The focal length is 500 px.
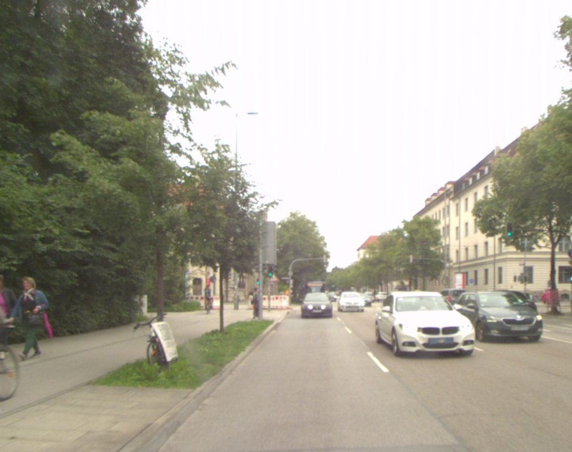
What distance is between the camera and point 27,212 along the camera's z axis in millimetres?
13410

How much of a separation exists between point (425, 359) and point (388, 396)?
4824 millimetres

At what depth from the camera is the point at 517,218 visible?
2864cm

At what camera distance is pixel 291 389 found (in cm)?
854

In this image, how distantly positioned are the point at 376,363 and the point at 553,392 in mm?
4549

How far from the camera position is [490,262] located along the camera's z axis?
71697mm

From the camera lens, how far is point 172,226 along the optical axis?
28.9ft

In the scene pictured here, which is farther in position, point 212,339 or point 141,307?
point 141,307

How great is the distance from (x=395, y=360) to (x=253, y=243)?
5.46 meters

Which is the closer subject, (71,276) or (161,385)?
(161,385)

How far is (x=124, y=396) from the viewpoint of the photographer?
24.2 feet

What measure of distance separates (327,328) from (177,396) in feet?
56.4

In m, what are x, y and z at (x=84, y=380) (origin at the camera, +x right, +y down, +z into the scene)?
(-3.48, 2.69, 8.56)

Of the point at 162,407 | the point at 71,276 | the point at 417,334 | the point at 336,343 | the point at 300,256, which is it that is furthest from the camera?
the point at 300,256

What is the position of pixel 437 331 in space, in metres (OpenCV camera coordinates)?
(3.67, 2.54, 11.67)

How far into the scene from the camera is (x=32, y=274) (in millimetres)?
12625

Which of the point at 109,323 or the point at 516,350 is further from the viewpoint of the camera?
the point at 109,323

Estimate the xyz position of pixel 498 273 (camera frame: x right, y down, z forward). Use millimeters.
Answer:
(29754, 6666, 68339)

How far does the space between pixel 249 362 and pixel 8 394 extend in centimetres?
620

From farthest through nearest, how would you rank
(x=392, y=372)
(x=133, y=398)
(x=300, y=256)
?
(x=300, y=256)
(x=392, y=372)
(x=133, y=398)

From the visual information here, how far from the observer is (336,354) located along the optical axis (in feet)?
45.6

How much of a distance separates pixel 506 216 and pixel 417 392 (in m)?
28.9

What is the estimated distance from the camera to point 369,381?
9546 millimetres
